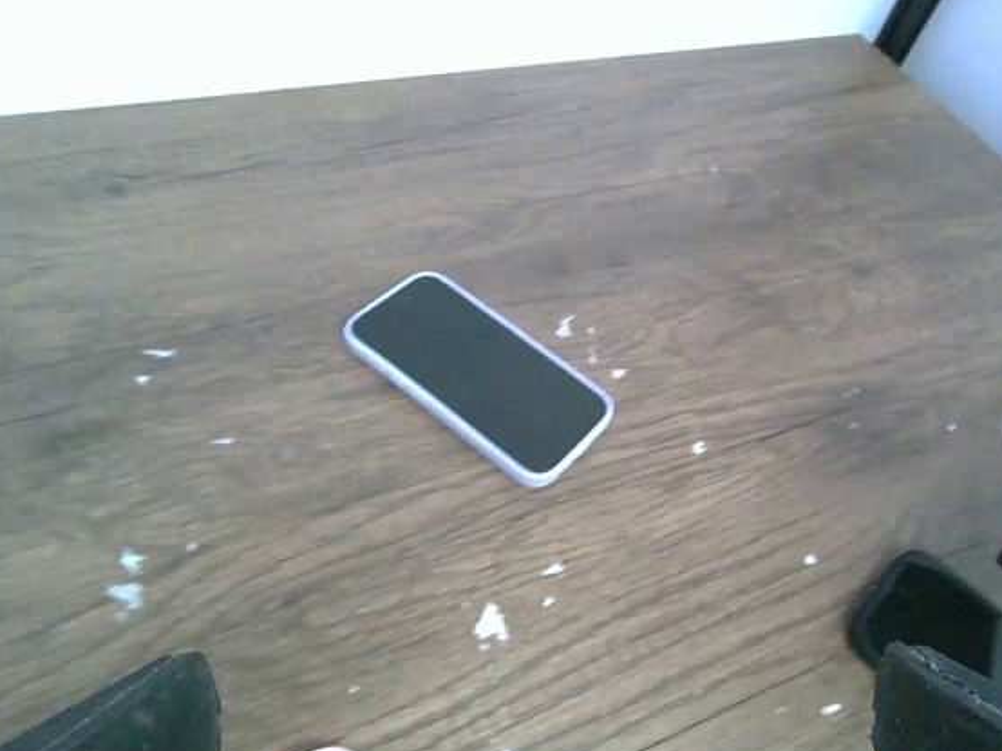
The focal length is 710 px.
Work out how long the phone @ column 500, row 388 is. (Unit: inches) Leave out the unit.
6.0
The phone @ column 500, row 388 is how far from the camera? (Unit: inches) Leave out the unit.
15.6
